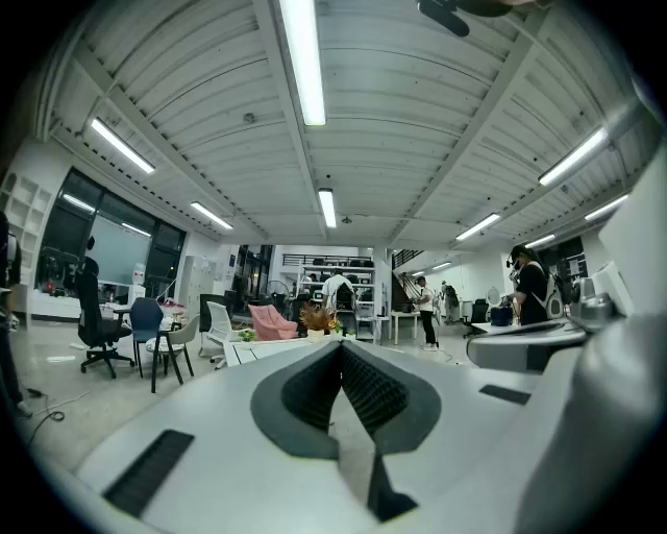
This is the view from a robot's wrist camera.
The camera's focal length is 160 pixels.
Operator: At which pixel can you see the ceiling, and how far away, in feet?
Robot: (417, 137), 4.6 feet
